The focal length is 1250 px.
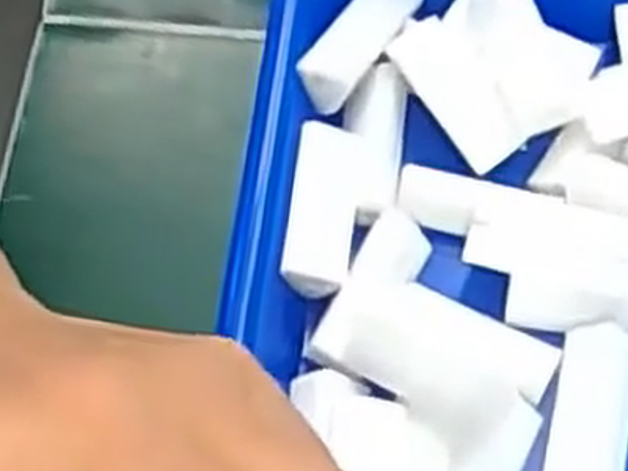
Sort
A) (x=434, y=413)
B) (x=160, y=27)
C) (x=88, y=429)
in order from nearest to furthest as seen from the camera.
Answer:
(x=88, y=429) → (x=434, y=413) → (x=160, y=27)

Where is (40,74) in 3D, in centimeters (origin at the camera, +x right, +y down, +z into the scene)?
(-8.5, -5.0, 39.3)

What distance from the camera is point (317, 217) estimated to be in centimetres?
33.8

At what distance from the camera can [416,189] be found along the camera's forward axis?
1.127 ft

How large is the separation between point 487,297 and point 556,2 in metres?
0.093

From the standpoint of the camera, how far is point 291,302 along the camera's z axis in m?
0.342

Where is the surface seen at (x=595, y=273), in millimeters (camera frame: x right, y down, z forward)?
(73, 10, 319)

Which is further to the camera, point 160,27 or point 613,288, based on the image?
point 160,27

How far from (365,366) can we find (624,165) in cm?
9.0

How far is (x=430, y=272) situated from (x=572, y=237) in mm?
44

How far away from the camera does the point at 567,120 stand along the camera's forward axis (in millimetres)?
344

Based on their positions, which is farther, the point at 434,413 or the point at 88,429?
the point at 434,413

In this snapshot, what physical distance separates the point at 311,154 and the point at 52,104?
0.313 feet

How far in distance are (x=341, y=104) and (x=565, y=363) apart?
3.72 inches

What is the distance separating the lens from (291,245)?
331mm

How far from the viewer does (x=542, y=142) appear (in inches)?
13.97

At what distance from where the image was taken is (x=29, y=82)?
0.395 meters

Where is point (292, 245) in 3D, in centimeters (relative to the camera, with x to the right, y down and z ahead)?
(-0.6, 0.3, 33.1)

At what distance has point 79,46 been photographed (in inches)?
15.34

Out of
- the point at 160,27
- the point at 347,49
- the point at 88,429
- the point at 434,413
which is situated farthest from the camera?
the point at 160,27

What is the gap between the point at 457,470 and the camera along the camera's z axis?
31.1cm

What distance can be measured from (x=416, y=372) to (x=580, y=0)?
0.129 meters

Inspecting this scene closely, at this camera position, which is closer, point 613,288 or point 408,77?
point 613,288
